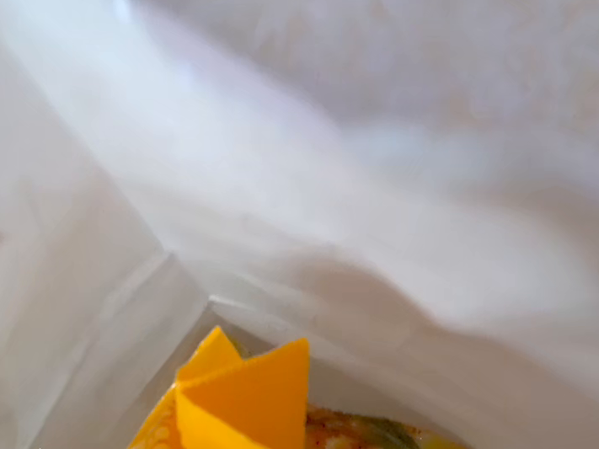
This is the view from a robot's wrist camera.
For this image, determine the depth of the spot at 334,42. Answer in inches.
14 in

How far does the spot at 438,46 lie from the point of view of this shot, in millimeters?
344 mm

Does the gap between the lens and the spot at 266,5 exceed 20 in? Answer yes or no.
No

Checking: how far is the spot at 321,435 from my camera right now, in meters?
0.26 m

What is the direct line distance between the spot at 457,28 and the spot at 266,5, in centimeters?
10 cm

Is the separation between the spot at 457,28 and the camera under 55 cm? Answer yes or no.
Yes

